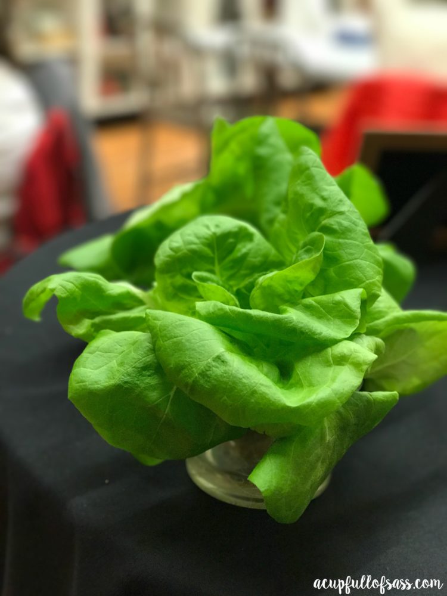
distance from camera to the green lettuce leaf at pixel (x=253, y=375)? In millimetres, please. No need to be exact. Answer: 555
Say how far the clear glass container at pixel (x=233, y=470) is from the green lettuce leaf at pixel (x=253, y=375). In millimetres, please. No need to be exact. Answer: 81
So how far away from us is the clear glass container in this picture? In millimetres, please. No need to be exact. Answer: 609
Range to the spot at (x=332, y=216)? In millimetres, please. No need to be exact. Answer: 591
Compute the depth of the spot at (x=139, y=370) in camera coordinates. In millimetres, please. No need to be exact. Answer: 570
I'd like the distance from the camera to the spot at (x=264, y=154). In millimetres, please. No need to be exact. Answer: 661
